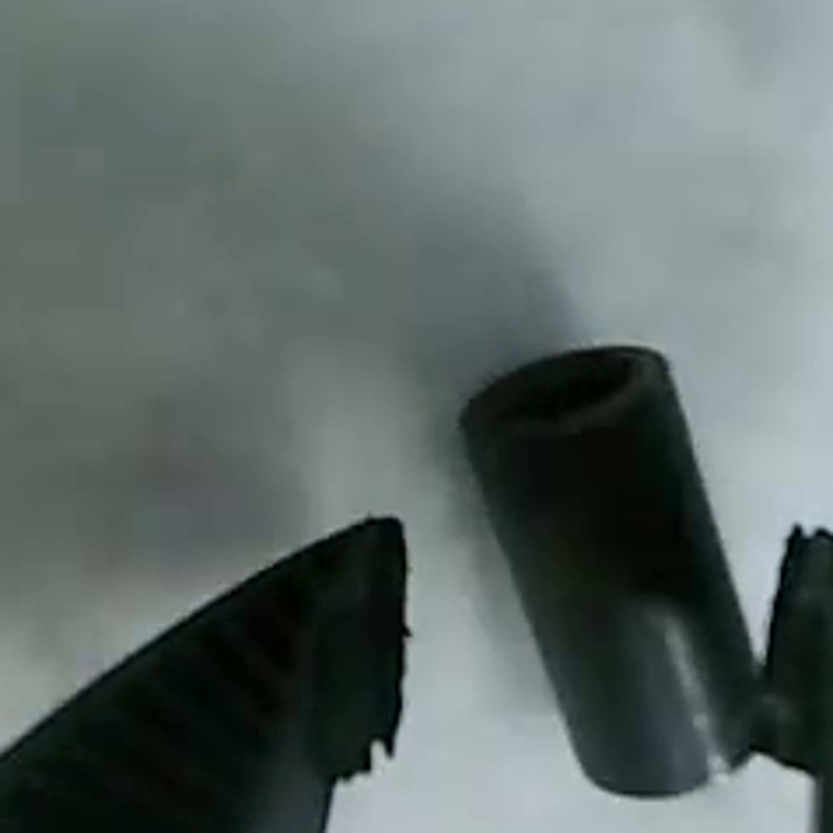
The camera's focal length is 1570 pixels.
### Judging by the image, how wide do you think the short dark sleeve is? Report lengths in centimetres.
1.6 centimetres

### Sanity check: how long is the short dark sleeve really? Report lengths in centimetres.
3.4 centimetres

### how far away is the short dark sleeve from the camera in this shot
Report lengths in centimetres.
11.7 centimetres

